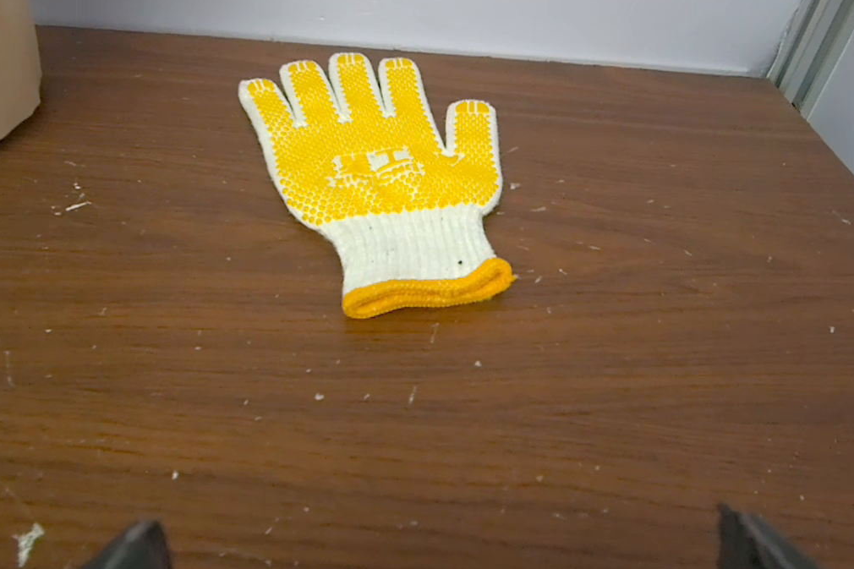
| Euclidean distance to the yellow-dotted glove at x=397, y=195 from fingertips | 0.208 m |
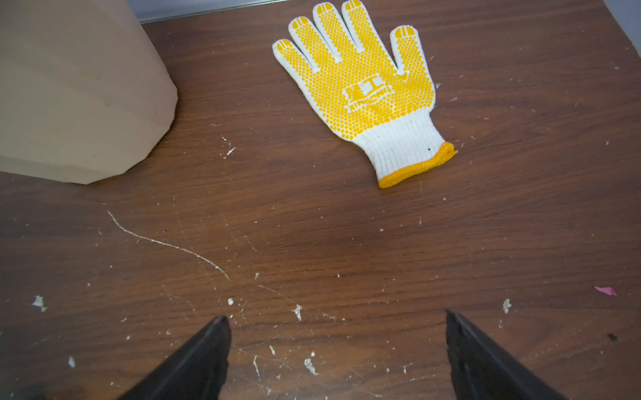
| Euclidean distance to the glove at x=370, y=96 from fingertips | 0.203 m |
